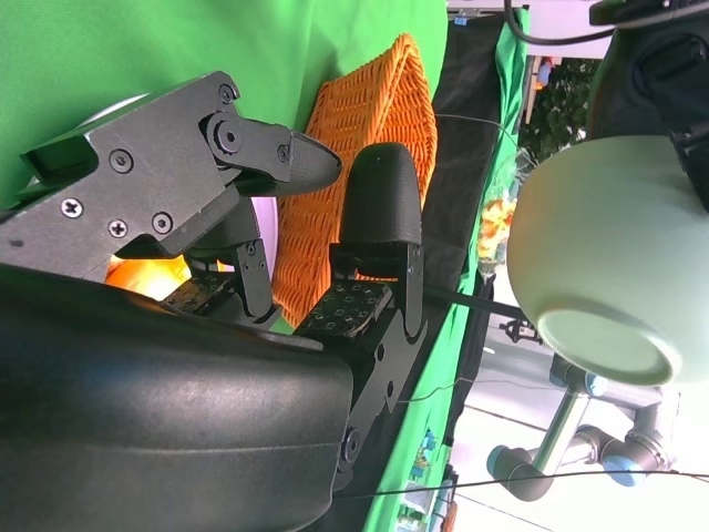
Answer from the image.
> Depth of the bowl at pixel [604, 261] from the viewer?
That's 9.9 inches.
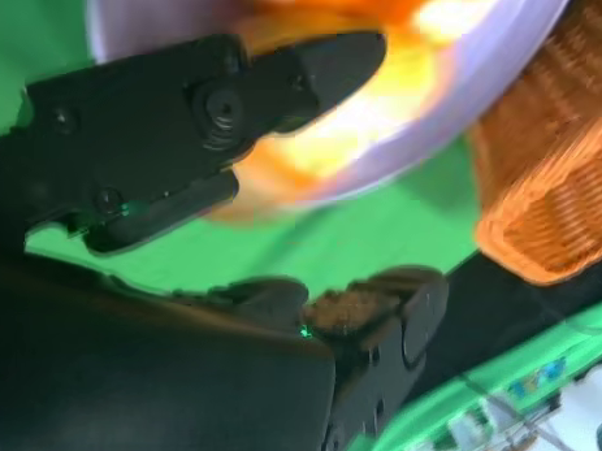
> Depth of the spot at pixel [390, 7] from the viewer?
That's 5.1 inches.
